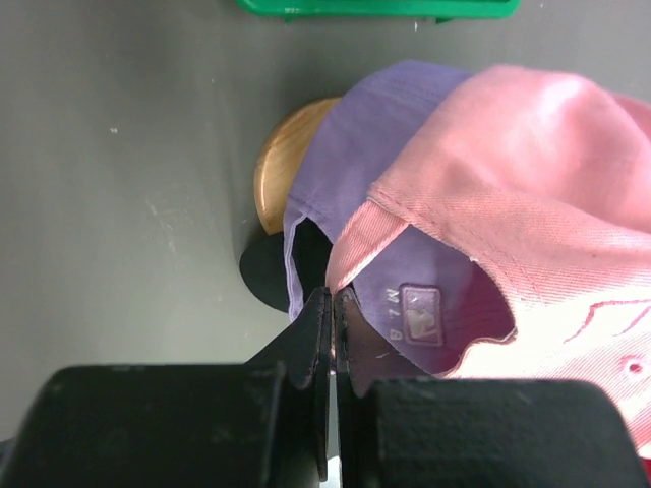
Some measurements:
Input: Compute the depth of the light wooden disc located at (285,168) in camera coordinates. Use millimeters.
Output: Approx. 330 millimetres.
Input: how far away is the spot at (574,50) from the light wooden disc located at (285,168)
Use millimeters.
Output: Approx. 393 millimetres.
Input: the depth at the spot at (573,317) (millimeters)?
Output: Approx. 125 millimetres.
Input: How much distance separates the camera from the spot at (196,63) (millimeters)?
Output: Approx. 298 millimetres.
